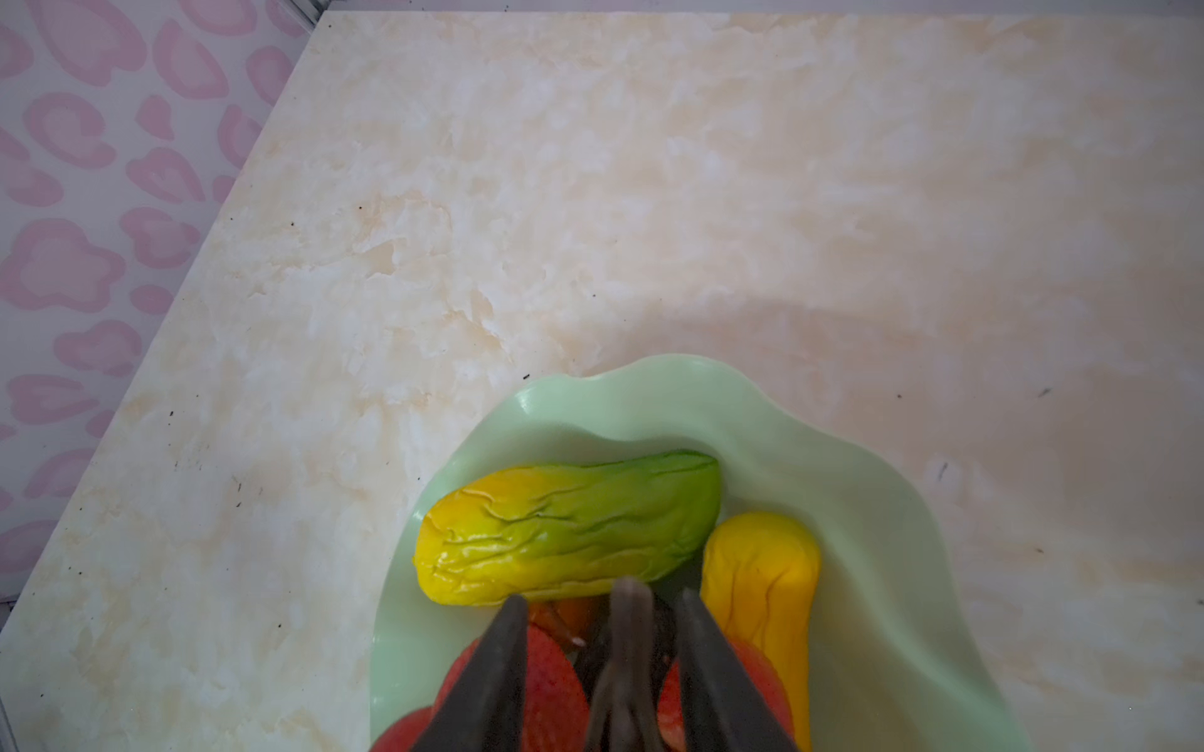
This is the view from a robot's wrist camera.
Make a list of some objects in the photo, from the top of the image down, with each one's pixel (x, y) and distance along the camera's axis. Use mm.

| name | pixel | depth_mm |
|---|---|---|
| yellow bell pepper | [550, 532] | 156 |
| yellow bell pepper | [760, 571] | 151 |

